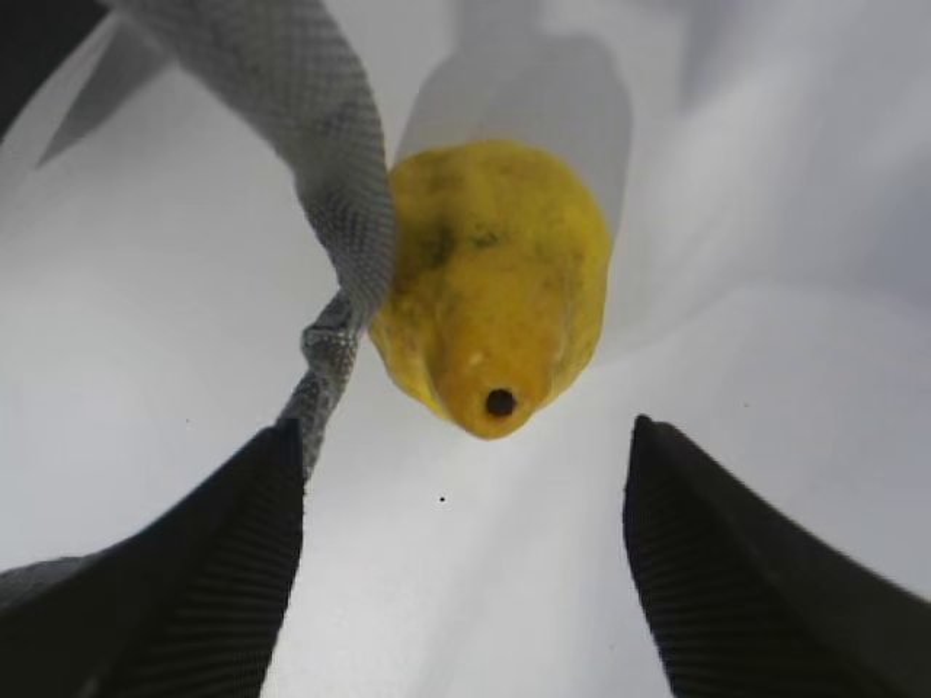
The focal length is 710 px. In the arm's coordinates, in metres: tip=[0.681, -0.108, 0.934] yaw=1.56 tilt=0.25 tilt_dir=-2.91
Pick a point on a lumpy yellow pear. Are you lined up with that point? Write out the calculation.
Lumpy yellow pear: pixel (486, 327)
Where the gripper would land: (466, 432)
Offset right in the image ≈ 0.004 m
Offset up in the image ≈ 0.020 m
Image right, in the arm's axes = (cos(yaw), sin(yaw)) = (cos(1.56), sin(1.56)) = (0.011, 1.000)
Image up, in the arm's axes = (-sin(yaw), cos(yaw)) = (-1.000, 0.011)
Move = offset right × image right + offset up × image up = 0.004 × (0.011, 1.000) + 0.020 × (-1.000, 0.011) = (-0.020, 0.004) m
New position = tip + move = (0.681, -0.108) + (-0.020, 0.004) = (0.661, -0.104) m
Distance to move = √((-0.020)² + 0.004²) = 0.02040 m
Lined up (within 0.02 m)? 0.02040 ≥ 0.02, so no
